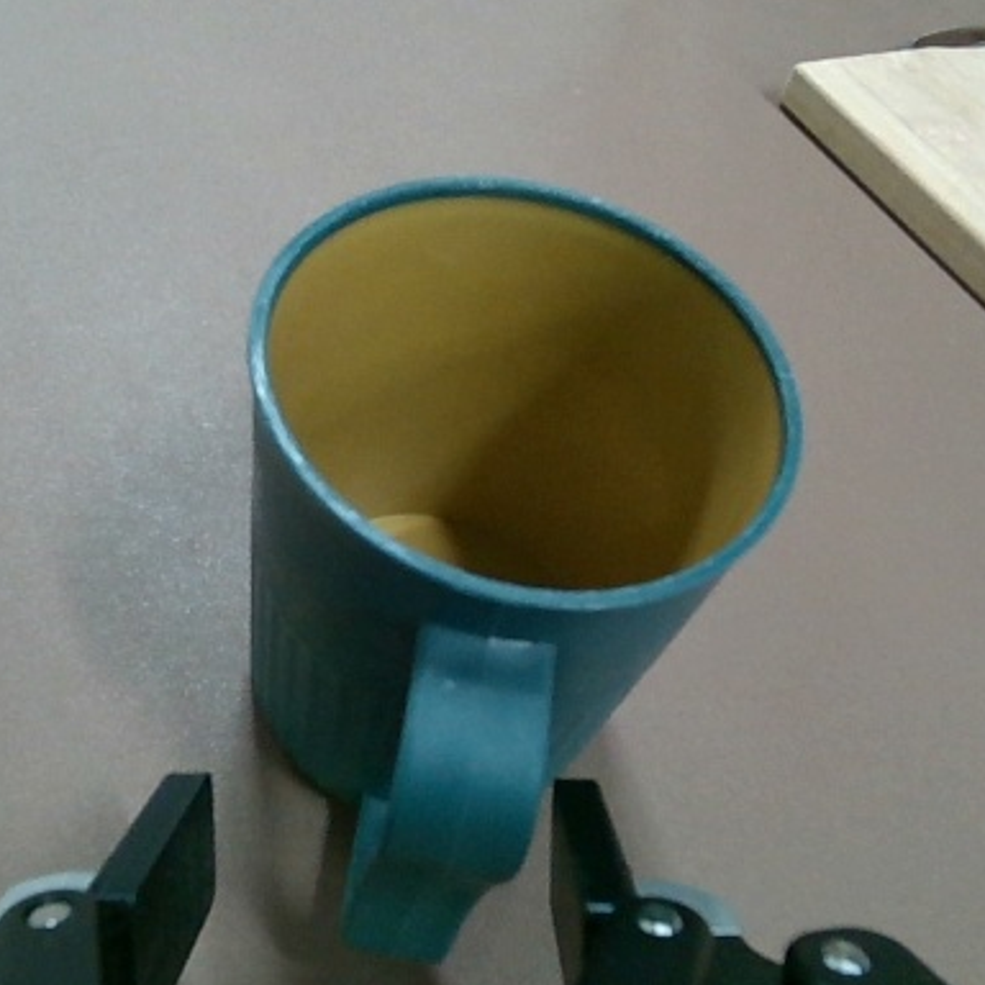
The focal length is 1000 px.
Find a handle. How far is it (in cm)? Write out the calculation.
Pixel: (450, 832)
Edges: (394, 782), (534, 816)
Span in the image = sqrt((534 - 394)**2 + (816 - 782)**2) = 144 px
True span ~ 1.7 cm
Depth = focal length * true span / span in the image = 1000 * 1.7 / 144 = 11.8 cm
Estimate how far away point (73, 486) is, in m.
0.229
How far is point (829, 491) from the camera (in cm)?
27.1
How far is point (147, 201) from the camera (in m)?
0.293
